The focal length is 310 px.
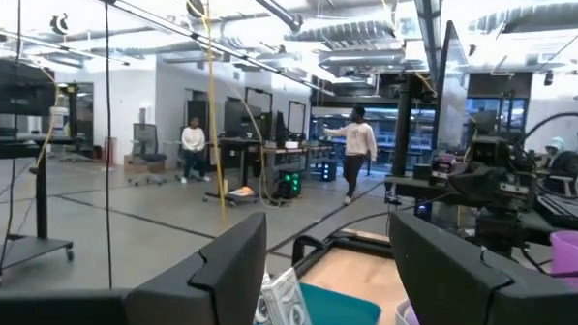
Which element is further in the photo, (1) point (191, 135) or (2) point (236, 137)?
(1) point (191, 135)

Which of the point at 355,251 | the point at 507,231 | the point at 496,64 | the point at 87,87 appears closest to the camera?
the point at 507,231

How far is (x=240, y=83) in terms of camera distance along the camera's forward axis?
6.11 metres

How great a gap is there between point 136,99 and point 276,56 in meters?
2.77

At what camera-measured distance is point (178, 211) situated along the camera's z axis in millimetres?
4075

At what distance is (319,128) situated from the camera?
5.90 meters

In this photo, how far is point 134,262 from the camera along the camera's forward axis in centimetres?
257.9

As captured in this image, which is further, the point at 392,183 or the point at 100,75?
the point at 100,75

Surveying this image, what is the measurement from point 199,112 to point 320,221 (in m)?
3.41

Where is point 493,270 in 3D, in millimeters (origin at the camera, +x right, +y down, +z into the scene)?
(42, 22, 62)

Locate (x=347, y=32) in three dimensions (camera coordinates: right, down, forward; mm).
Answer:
(862, -1929, 4639)

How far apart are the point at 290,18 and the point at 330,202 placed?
2.79 m

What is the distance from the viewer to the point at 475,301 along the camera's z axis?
0.06 metres

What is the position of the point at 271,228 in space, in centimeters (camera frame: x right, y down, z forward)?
(-20.2, 77.5, 366.2)

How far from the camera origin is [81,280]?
2.21 meters

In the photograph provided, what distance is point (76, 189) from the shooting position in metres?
4.71

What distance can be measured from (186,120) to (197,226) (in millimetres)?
3378

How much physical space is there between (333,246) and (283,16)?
420.2cm

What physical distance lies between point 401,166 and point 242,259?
121.1cm

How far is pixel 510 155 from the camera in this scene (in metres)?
0.56

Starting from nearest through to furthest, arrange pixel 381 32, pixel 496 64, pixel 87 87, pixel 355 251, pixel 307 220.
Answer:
1. pixel 355 251
2. pixel 307 220
3. pixel 381 32
4. pixel 496 64
5. pixel 87 87

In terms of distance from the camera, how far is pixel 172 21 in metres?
4.82

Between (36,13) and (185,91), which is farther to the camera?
(185,91)
